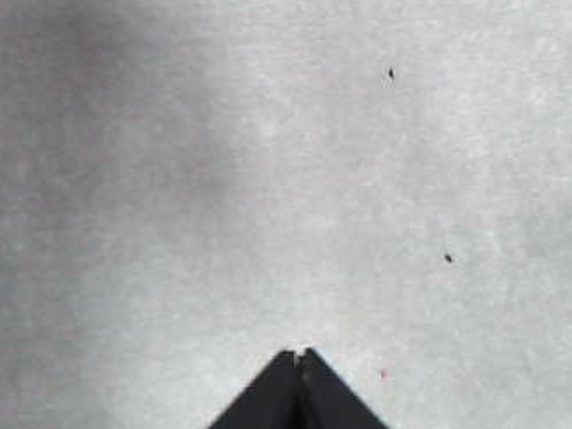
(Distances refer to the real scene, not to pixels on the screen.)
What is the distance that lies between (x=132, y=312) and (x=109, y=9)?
0.342ft

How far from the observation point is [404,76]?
0.303 meters

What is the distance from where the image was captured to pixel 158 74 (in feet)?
0.904

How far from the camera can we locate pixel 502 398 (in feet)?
0.958

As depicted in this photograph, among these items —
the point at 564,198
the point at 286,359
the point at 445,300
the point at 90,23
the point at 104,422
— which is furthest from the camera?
the point at 564,198

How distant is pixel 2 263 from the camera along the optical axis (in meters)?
0.250

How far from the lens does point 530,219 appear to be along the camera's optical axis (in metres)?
0.308

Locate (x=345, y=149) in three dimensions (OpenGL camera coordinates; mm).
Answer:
(22, 24, -291)

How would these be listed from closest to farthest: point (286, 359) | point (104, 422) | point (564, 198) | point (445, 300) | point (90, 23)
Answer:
point (286, 359) < point (104, 422) < point (90, 23) < point (445, 300) < point (564, 198)

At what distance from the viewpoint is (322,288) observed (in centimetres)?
27.9

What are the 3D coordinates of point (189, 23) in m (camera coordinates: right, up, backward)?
(-0.034, 0.068, -0.282)

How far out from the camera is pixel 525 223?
30.8 cm

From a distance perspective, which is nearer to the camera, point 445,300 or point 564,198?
point 445,300

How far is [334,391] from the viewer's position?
113mm

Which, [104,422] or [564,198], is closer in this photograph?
[104,422]

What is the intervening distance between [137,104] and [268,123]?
0.046 m

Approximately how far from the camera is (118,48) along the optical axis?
27.3 cm

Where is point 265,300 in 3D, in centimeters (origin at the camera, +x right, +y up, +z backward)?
(-0.7, -2.9, -27.2)

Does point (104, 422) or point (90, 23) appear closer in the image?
point (104, 422)

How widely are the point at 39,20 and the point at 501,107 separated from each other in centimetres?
17.5

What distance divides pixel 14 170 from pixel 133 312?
5.9cm

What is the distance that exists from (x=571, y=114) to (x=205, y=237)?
6.29 inches
